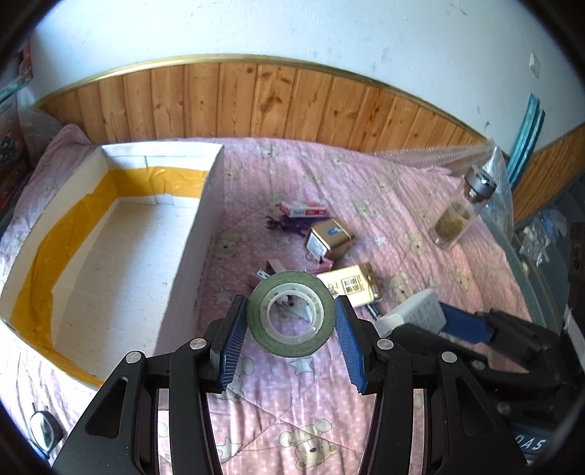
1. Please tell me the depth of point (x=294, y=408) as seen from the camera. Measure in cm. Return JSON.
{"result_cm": 19.5}
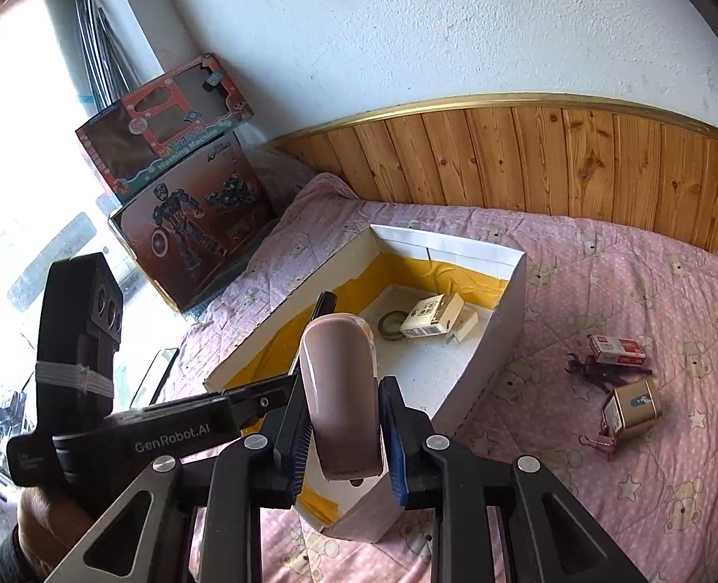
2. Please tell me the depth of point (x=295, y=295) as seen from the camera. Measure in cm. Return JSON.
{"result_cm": 36.2}
